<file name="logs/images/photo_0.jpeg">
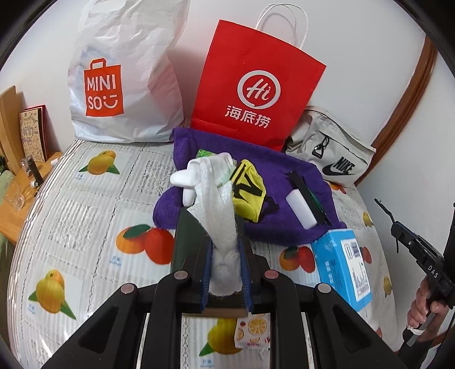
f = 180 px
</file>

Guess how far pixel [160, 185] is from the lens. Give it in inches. 10.8
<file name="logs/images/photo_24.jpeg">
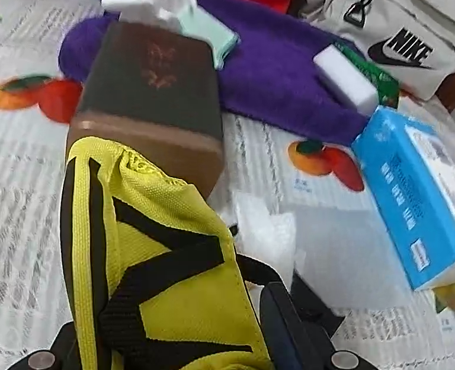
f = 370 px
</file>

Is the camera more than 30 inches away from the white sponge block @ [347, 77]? no
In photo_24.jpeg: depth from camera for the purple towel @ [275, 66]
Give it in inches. 15.8
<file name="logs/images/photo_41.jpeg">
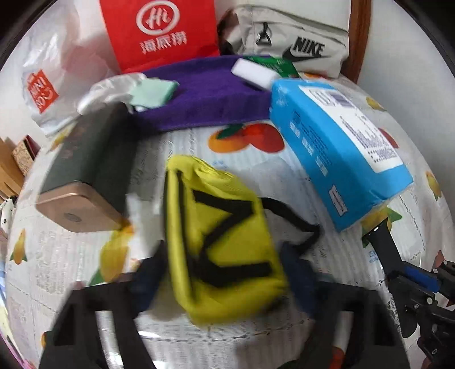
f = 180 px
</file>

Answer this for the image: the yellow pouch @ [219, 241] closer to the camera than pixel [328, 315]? no
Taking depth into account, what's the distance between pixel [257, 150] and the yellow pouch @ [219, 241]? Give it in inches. 4.4
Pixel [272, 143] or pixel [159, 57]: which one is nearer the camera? pixel [272, 143]
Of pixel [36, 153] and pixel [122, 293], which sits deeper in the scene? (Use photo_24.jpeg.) pixel [36, 153]
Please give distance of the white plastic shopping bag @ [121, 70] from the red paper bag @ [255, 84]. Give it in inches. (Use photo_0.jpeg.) 9.4
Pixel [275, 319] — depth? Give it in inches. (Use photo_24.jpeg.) 3.9
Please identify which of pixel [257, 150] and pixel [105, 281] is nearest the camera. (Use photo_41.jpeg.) pixel [105, 281]
